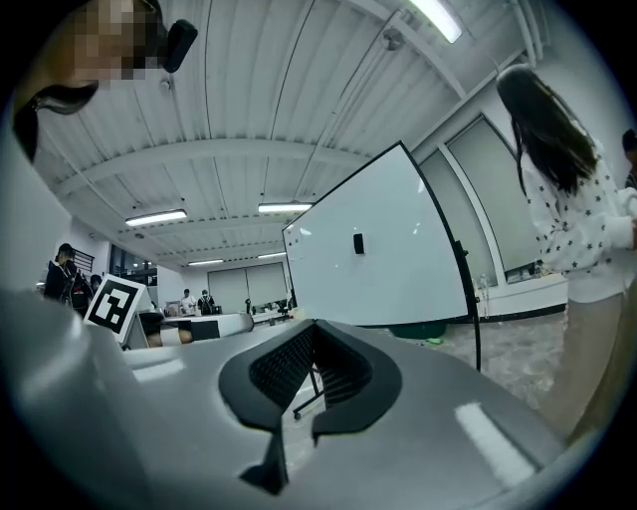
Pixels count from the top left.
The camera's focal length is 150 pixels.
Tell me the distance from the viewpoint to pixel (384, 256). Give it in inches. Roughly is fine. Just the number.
25
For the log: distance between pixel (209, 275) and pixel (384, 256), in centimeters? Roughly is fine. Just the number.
430
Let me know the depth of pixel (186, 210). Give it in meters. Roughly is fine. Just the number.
1.98
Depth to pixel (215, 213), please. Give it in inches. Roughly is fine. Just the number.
92
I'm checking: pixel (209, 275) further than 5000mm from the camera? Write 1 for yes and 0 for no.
0
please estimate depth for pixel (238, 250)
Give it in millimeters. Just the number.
3657
